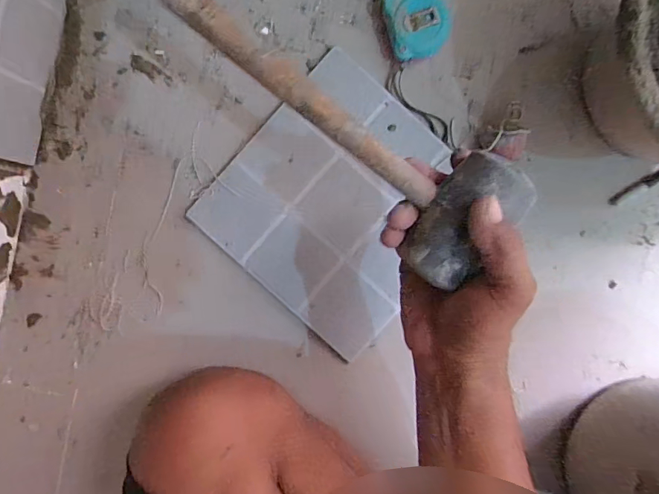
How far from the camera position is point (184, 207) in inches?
19.35

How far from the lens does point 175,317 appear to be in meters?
0.51

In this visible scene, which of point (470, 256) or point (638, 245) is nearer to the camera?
point (470, 256)

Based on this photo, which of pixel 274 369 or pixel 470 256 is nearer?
pixel 470 256

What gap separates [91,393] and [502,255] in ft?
1.58

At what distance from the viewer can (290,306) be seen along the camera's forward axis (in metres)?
0.50

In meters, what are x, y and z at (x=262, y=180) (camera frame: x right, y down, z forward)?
(-0.075, -0.074, 0.487)

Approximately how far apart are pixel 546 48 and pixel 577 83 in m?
0.05

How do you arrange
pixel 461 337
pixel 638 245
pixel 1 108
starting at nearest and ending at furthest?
pixel 461 337 → pixel 1 108 → pixel 638 245

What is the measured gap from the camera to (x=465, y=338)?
0.29 metres

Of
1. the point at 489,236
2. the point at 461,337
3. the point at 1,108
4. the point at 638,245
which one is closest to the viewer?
the point at 489,236

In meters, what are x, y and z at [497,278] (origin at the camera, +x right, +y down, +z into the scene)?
(0.104, 0.019, 0.269)

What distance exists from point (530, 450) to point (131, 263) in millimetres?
517

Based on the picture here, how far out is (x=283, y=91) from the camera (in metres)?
0.30

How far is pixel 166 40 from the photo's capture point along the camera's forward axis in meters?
0.49

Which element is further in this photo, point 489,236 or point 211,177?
point 211,177

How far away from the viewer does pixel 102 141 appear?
0.50 meters

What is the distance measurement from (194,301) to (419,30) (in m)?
0.38

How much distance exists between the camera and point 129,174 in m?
0.50

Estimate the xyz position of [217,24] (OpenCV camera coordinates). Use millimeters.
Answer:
(-77, -153, 301)

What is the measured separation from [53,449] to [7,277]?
0.21 meters

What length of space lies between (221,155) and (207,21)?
20.0cm

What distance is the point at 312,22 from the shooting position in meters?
0.49
